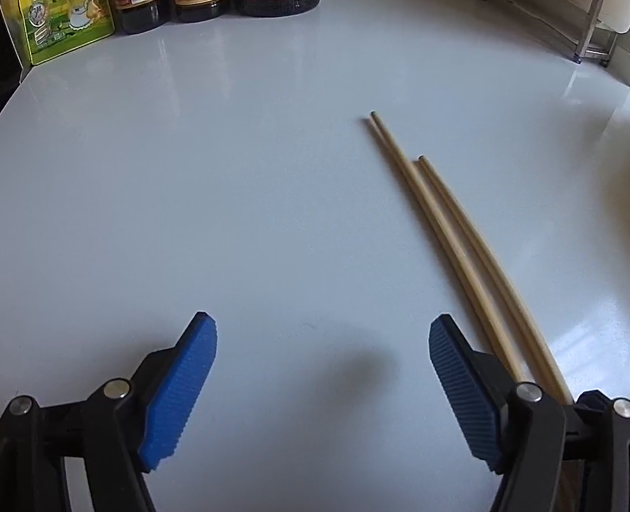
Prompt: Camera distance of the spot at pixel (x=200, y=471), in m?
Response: Somewhere near 0.110 metres.

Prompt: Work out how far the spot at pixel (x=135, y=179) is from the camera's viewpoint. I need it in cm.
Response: Roughly 18.7 centimetres.

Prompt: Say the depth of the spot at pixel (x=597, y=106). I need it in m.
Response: Approximately 0.250 metres.

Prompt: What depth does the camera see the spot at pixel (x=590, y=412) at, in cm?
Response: The depth is 6.6 centimetres.

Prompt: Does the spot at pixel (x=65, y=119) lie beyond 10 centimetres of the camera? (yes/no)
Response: yes

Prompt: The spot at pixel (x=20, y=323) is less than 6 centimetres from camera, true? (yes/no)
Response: no

